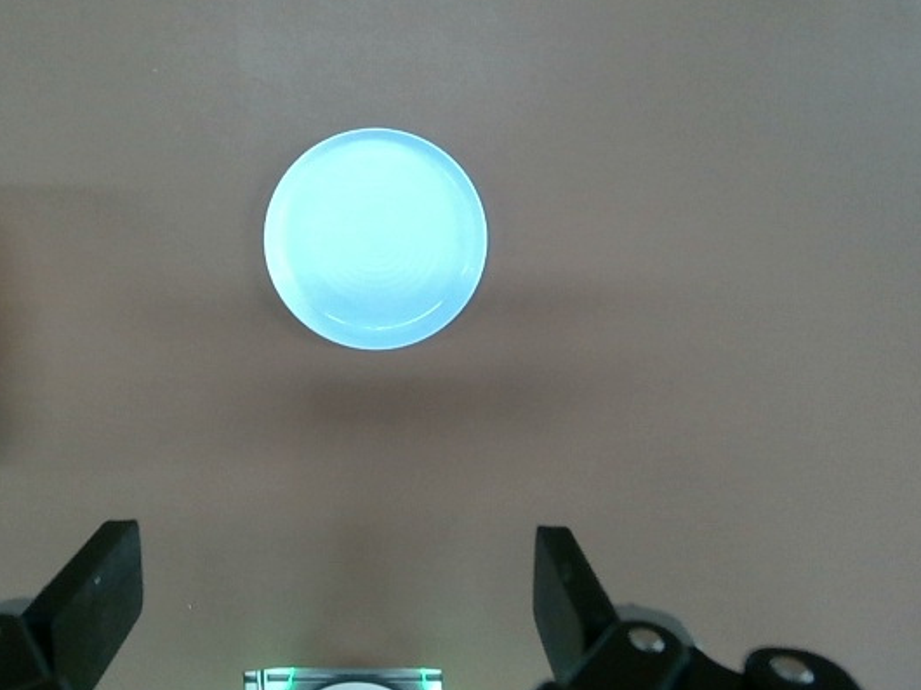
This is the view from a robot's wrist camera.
* **object width the light blue plate at (376,237):** 185 mm
* **measured depth of the light blue plate at (376,237):** 572 mm
